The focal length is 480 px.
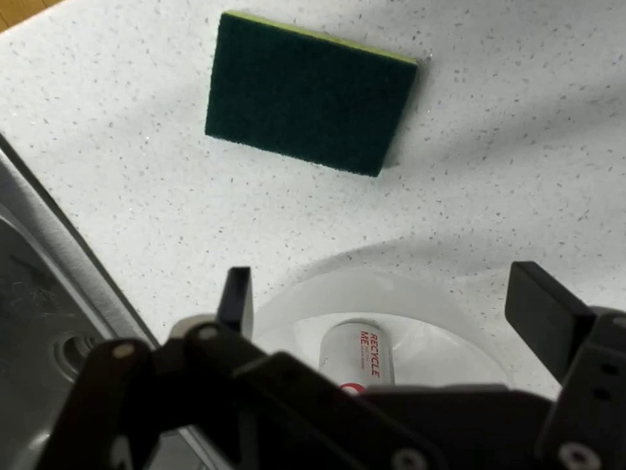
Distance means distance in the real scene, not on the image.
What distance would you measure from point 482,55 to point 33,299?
56.1 cm

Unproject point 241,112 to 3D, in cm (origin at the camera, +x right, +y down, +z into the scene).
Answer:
(-4.2, -7.2, 27.7)

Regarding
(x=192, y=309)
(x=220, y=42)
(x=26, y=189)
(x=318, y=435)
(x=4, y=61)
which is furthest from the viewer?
(x=192, y=309)

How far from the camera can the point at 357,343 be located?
358 millimetres

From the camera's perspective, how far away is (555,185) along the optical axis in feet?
1.00

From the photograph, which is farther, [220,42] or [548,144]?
[548,144]

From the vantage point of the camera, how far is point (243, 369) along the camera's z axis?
9.5cm

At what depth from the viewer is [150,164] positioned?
12.46 inches

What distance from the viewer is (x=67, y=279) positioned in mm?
376

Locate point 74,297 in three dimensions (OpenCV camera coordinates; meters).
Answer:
(-0.198, 0.052, 0.385)

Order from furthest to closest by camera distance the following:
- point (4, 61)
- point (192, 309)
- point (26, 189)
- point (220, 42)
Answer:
1. point (192, 309)
2. point (26, 189)
3. point (4, 61)
4. point (220, 42)

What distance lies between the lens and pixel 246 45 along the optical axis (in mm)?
258

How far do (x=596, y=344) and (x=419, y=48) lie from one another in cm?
20.7

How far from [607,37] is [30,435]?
80.8 cm

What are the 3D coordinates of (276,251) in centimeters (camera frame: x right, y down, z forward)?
(-2.7, 1.2, 34.8)

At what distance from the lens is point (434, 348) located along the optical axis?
0.39m

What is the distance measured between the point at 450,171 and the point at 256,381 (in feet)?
0.81

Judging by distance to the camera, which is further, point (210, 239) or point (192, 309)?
point (192, 309)

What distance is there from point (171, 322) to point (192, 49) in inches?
8.77

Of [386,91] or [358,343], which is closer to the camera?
[386,91]

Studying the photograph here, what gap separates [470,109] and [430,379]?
0.23 meters

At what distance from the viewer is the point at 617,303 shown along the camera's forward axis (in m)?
0.35

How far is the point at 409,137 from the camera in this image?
29.5 cm
